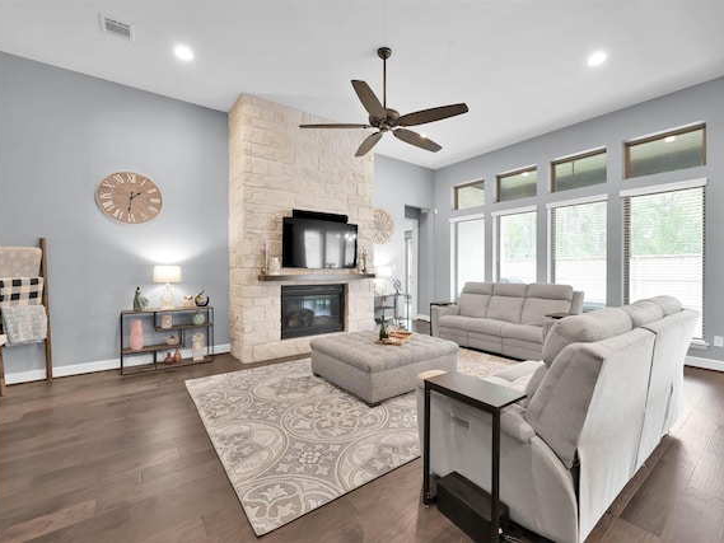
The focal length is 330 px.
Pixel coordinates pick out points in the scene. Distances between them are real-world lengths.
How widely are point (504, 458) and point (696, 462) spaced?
5.25 feet

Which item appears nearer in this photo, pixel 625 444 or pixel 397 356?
pixel 625 444

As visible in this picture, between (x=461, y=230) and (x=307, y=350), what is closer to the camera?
(x=307, y=350)

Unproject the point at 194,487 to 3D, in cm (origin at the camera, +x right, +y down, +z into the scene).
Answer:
(-93, 121, 191)

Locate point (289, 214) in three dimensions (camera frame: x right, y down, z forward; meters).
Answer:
(-1.01, -0.81, 4.79)

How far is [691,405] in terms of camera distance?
280 centimetres

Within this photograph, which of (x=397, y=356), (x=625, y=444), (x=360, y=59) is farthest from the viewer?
(x=360, y=59)

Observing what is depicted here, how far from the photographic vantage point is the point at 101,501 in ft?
5.97

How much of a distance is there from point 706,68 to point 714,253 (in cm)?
210

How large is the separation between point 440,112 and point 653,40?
2326 mm

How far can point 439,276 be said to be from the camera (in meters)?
7.39

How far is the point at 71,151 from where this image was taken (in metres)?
3.94

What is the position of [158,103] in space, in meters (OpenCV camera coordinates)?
(-2.58, -2.15, 4.40)

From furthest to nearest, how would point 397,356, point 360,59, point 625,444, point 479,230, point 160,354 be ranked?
point 479,230 → point 160,354 → point 360,59 → point 397,356 → point 625,444

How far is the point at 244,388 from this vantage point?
3370 mm

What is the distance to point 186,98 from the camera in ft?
14.8

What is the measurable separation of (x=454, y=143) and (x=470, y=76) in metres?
2.11

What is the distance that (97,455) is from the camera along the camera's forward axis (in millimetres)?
2271

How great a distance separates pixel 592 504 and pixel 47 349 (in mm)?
4872

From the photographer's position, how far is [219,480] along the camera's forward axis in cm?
197

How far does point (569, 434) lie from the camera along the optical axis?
4.14ft

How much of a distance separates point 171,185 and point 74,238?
1.20m

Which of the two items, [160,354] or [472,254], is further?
[472,254]
